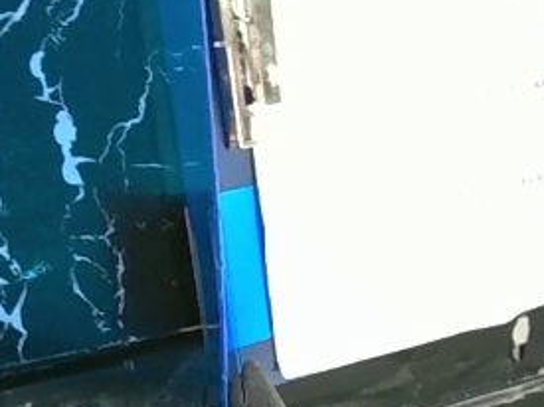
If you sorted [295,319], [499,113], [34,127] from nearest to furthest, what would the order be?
[34,127] < [295,319] < [499,113]

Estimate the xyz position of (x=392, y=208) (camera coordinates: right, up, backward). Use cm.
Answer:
(5.6, -0.3, -40.3)

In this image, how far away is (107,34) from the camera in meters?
0.33

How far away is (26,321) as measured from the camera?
0.33 m

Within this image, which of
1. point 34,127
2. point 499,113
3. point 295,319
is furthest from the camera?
point 499,113

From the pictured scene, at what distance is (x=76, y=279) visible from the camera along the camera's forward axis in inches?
13.36

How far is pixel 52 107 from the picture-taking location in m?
0.32

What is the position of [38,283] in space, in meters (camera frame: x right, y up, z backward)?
(-0.092, -0.032, -0.333)

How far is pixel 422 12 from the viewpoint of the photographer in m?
0.39

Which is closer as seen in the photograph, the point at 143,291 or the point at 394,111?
the point at 143,291

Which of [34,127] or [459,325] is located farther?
[459,325]

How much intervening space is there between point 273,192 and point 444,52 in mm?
104

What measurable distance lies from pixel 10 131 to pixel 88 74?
36 mm

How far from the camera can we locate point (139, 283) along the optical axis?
0.35 meters

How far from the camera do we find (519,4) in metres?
0.41

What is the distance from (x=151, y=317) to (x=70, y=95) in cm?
9.8

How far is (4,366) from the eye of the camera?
0.33 meters

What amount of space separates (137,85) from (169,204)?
0.163 ft

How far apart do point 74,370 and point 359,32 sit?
0.19 meters

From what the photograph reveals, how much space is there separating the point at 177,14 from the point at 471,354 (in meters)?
0.23

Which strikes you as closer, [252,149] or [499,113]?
[252,149]

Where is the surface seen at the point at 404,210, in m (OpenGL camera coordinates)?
(0.062, -0.004, -0.406)

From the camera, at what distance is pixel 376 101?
387 millimetres
